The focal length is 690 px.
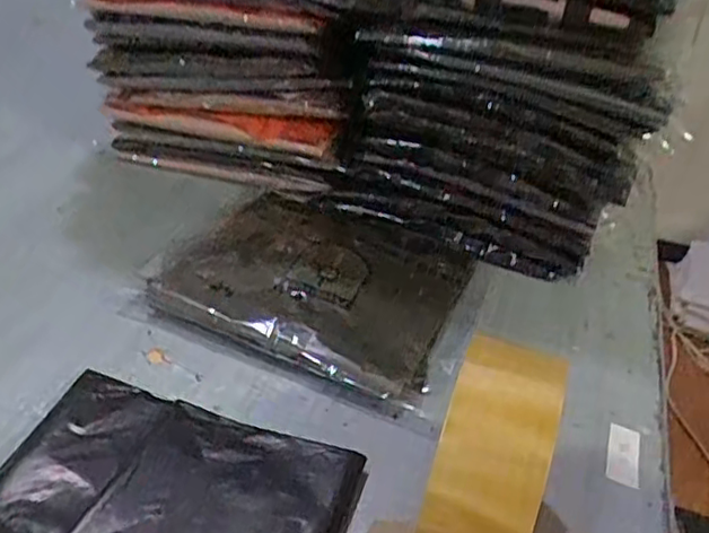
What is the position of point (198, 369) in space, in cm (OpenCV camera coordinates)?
(-11.1, 7.3, 48.9)

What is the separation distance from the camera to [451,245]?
62.5cm

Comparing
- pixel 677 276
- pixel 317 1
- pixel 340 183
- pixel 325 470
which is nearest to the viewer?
pixel 325 470

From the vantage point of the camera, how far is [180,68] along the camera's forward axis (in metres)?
0.645

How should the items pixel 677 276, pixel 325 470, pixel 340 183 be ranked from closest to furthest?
pixel 325 470
pixel 340 183
pixel 677 276

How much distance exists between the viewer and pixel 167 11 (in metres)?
0.624

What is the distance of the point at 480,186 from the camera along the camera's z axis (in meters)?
0.613

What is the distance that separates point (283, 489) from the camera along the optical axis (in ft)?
1.314

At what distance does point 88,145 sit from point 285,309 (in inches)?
13.18

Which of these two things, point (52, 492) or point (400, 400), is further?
point (400, 400)

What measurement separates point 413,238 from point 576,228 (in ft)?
0.464

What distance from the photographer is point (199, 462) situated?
0.409 metres

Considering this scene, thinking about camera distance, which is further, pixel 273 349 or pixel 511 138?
pixel 511 138

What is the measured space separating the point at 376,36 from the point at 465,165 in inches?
5.34

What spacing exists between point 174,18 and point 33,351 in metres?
0.322

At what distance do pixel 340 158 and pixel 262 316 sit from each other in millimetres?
205

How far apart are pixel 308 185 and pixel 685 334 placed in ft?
4.139

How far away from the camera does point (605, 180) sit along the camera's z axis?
57.2cm

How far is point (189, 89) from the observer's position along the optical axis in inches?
25.86

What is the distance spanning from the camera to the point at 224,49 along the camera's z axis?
24.56 inches

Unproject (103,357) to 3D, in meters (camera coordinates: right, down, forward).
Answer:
(-0.179, 0.065, 0.492)

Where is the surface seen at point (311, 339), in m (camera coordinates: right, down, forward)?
(-0.031, 0.052, 0.497)

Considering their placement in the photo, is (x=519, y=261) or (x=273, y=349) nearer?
(x=273, y=349)
